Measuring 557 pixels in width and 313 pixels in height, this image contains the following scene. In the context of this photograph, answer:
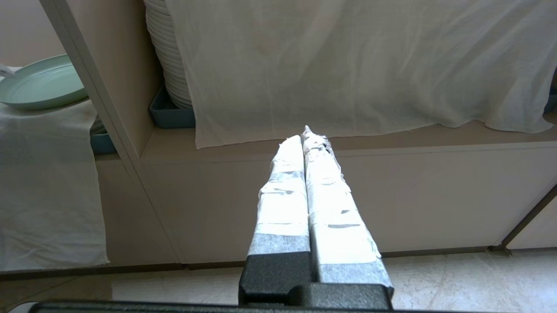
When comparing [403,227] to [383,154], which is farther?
[403,227]

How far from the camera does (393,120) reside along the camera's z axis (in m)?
0.513

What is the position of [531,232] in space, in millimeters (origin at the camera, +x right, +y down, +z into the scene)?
(626, 182, 686)

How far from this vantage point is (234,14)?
41.7cm

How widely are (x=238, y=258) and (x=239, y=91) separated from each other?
1.380ft

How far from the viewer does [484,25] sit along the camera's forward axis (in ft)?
1.472

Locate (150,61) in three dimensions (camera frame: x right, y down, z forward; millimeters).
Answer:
(-243, -184, 526)

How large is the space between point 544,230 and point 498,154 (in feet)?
1.165

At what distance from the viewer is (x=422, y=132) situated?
1.689ft

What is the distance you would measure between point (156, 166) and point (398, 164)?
0.435 metres

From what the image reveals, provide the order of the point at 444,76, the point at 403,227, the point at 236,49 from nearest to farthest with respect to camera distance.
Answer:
the point at 236,49, the point at 444,76, the point at 403,227

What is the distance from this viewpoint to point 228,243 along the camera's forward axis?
2.131 feet

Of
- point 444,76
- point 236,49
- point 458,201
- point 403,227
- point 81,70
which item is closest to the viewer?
point 81,70

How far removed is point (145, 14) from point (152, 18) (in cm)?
7.2

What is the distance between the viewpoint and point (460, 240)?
0.699 meters

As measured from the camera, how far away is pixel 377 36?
0.446m

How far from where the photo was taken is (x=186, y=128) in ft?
1.756

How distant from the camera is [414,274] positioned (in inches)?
28.08

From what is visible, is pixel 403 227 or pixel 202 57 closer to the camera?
pixel 202 57

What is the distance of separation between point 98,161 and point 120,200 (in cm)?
9.7

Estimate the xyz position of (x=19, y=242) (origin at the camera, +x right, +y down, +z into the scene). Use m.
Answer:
(-0.479, 0.154, 0.516)

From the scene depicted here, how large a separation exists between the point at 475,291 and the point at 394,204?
34.9 cm

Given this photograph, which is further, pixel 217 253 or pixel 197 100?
pixel 217 253
